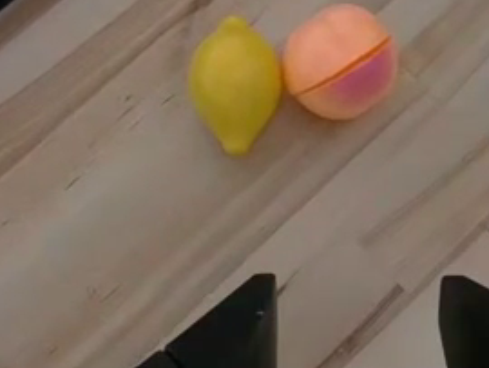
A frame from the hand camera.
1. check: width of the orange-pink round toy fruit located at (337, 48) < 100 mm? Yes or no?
Yes.
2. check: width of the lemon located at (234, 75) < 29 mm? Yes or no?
No.
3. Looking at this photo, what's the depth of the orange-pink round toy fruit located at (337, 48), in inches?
The distance from the camera to the orange-pink round toy fruit located at (337, 48) is 10.2 in.
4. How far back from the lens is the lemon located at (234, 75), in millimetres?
The range from the camera to the lemon located at (234, 75) is 260 mm.
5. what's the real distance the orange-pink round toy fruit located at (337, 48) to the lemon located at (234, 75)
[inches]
Straight-line distance, the orange-pink round toy fruit located at (337, 48) to the lemon located at (234, 75): 1.9 in.
